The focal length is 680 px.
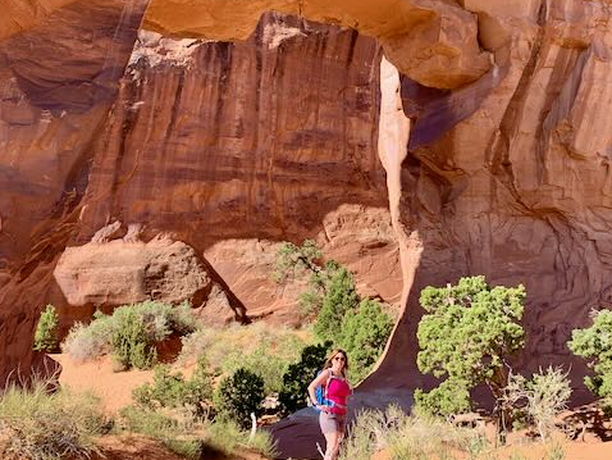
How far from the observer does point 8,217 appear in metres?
5.57

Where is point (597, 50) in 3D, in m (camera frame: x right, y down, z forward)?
(4.56, -2.81, 10.61)

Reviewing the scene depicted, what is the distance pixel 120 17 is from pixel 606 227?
8.13 m

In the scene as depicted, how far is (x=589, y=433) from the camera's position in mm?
7817

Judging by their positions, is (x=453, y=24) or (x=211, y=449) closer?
(x=211, y=449)

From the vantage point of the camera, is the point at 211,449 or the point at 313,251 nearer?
the point at 211,449

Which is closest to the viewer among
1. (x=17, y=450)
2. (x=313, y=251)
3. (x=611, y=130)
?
(x=17, y=450)

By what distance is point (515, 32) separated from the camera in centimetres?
1078

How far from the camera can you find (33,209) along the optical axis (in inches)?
226

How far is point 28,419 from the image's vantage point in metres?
5.76

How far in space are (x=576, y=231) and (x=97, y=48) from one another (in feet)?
26.3

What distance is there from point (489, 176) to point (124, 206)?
1213 centimetres

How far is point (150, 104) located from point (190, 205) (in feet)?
10.6

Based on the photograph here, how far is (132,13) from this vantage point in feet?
20.8

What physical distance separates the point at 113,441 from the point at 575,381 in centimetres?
654

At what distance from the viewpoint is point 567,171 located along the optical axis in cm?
1085

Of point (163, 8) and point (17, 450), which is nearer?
point (17, 450)

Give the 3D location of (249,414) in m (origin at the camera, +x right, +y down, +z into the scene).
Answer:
(-0.90, 2.90, 10.76)

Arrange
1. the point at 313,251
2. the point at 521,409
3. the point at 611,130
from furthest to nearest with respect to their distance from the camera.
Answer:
1. the point at 313,251
2. the point at 611,130
3. the point at 521,409

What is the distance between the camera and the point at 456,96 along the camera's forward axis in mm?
11703

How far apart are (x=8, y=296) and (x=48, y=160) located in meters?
1.20

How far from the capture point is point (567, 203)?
1090 cm

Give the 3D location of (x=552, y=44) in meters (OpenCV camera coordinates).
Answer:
(3.94, -2.97, 10.81)
